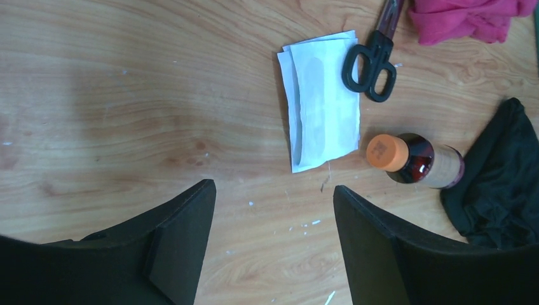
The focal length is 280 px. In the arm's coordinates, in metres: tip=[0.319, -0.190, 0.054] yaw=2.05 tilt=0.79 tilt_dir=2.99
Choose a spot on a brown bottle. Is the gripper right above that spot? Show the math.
Brown bottle: at (423, 162)
Going straight down, the gripper lands at: (241, 167)
Error right in the image ≈ 0.142 m
Error up in the image ≈ -0.005 m
Image right, in the arm's axes = (cos(yaw), sin(yaw)) = (cos(2.05), sin(2.05)) = (-0.461, 0.887)
Image up, in the arm's axes = (-sin(yaw), cos(yaw)) = (-0.887, -0.461)
Move = error right × image right + error up × image up = 0.142 × (-0.461, 0.887) + (-0.005) × (-0.887, -0.461) = (-0.061, 0.128) m
Target = tip + move = (0.319, -0.190) + (-0.061, 0.128) = (0.258, -0.062) m
Length of the move = √((-0.061)² + 0.128²) = 0.142 m
Lined up (within 0.02 m)? 0.142 ≥ 0.02, so no
